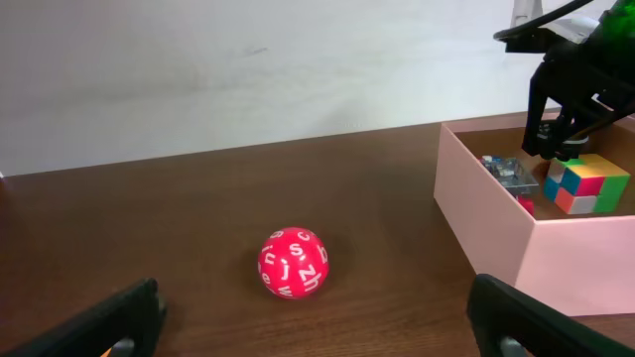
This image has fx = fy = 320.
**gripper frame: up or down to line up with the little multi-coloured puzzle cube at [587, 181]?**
Down.

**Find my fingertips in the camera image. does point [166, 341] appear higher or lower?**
Lower.

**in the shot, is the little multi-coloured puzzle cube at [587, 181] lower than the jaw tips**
No.

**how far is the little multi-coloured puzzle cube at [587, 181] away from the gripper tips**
380 millimeters.

